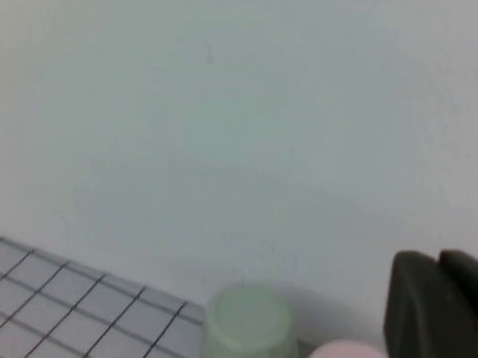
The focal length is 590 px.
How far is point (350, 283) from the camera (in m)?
0.454
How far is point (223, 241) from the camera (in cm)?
49.7
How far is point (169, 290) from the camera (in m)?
0.564
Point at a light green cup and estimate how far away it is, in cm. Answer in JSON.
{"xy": [249, 318], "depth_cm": 41.3}
